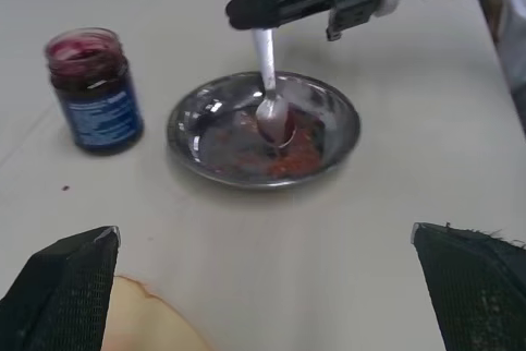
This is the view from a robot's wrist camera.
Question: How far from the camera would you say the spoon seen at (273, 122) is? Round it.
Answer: 32 centimetres

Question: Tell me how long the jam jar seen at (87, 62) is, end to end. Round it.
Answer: 9 centimetres

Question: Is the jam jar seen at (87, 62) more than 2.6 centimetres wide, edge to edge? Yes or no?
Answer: yes

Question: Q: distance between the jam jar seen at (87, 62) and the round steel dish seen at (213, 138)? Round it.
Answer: 10 centimetres

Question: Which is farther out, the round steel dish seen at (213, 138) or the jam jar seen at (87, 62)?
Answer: the round steel dish

